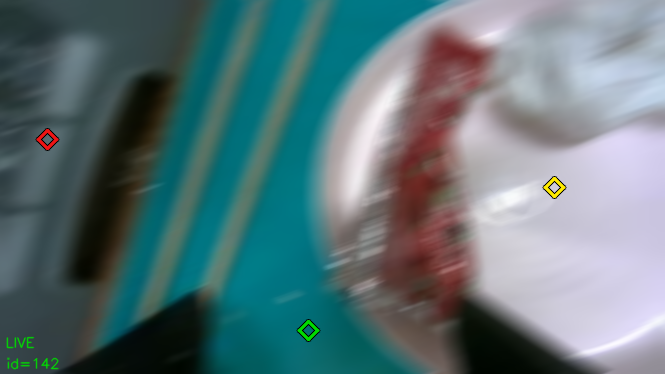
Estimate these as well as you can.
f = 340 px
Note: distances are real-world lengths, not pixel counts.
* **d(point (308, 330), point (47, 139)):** 0.186 meters
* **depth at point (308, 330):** 0.190 meters
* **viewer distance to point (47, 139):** 0.193 meters
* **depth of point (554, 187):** 0.155 meters
